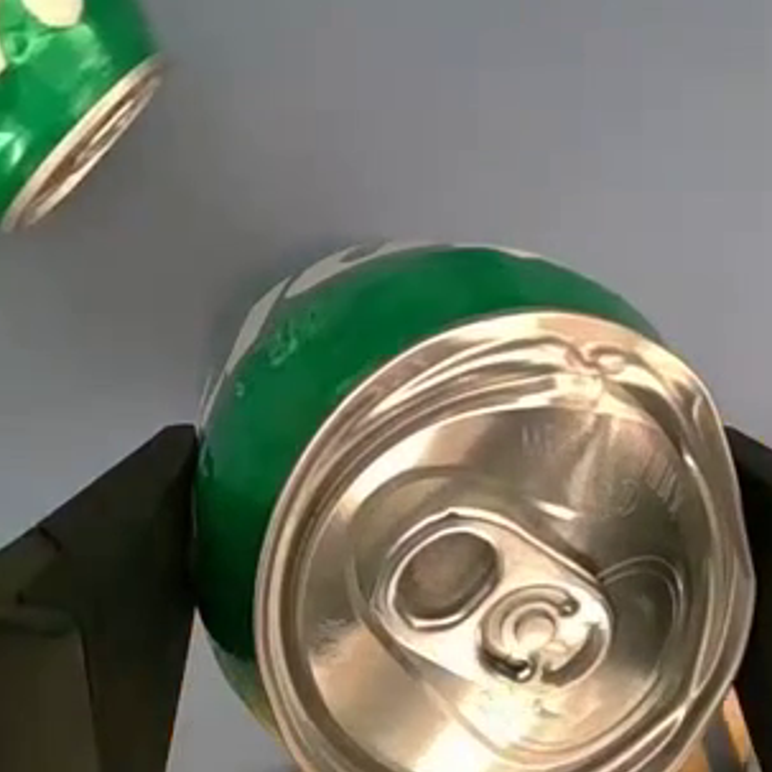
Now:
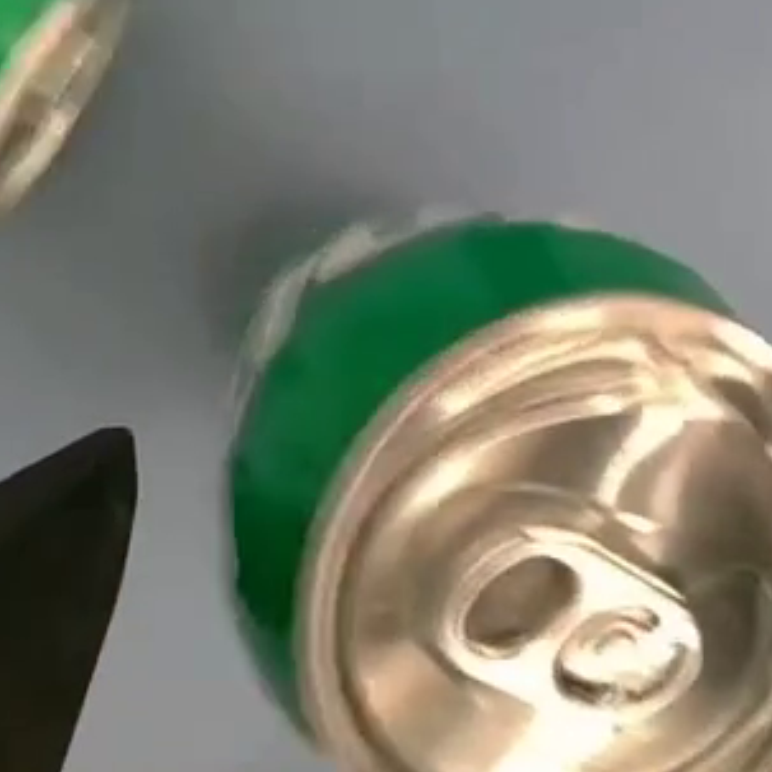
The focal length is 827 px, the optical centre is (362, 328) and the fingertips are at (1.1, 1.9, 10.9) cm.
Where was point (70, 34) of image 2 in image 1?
[119, 102]
